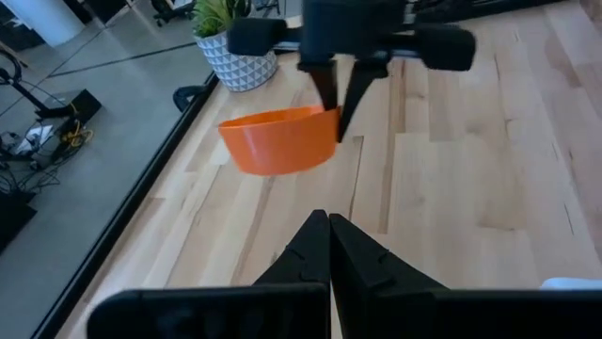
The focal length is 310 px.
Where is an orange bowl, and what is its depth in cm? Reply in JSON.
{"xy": [277, 141], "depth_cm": 24.2}
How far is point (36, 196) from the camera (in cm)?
239.7
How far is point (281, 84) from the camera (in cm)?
60.6
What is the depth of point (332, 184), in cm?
40.5
